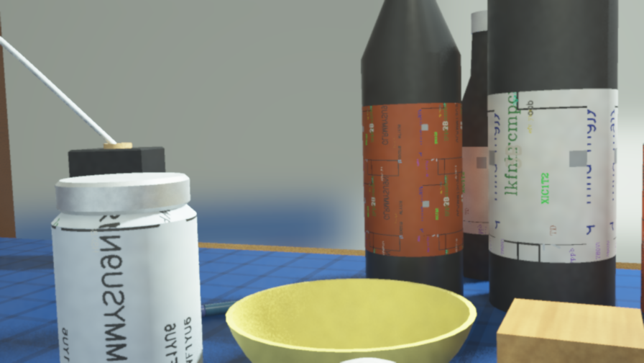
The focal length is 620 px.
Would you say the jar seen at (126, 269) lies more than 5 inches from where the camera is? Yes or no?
Yes

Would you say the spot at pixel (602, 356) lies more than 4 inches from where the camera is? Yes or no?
Yes

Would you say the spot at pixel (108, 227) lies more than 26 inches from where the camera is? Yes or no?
No

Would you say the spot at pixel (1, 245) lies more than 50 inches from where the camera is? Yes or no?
No

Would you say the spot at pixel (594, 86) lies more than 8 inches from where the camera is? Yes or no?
Yes

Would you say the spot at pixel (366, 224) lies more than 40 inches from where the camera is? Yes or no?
No

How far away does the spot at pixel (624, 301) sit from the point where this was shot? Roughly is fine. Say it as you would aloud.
Eighteen inches

